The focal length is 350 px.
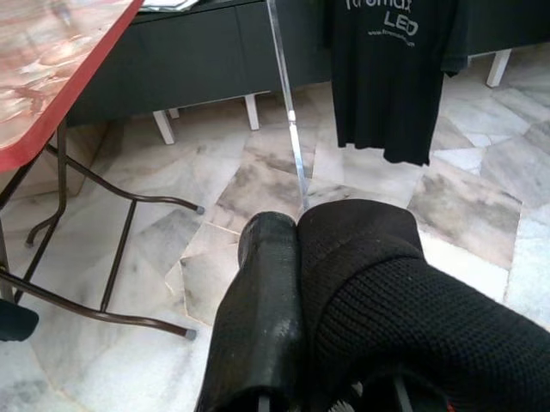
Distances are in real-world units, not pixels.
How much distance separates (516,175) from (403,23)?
670mm

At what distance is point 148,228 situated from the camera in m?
1.18

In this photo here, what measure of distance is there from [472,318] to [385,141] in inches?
41.97

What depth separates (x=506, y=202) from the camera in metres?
1.07

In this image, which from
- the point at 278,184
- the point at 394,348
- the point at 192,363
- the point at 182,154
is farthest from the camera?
the point at 182,154

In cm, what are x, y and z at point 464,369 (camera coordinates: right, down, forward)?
(3.9, 3.4, 7.2)

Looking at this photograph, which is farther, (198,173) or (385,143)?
(198,173)

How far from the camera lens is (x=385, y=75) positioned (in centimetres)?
94.5

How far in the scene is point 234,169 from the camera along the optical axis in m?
1.36

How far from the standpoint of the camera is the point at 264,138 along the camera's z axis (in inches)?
58.71

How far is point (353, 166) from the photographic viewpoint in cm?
127.7

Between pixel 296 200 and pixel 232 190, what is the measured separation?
247mm

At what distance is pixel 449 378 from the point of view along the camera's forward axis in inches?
2.89

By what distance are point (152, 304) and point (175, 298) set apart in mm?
65

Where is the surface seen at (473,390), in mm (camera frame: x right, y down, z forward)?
(41, 39, 73)

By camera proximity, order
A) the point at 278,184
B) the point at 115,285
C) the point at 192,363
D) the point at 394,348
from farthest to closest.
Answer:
1. the point at 278,184
2. the point at 115,285
3. the point at 192,363
4. the point at 394,348

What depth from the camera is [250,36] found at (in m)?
1.19

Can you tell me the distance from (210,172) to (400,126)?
72.7 centimetres

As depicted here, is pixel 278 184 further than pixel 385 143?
Yes

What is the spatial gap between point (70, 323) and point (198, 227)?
44.5cm

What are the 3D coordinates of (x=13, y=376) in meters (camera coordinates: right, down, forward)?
(-0.665, 0.427, 0.869)

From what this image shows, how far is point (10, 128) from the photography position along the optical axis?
275mm
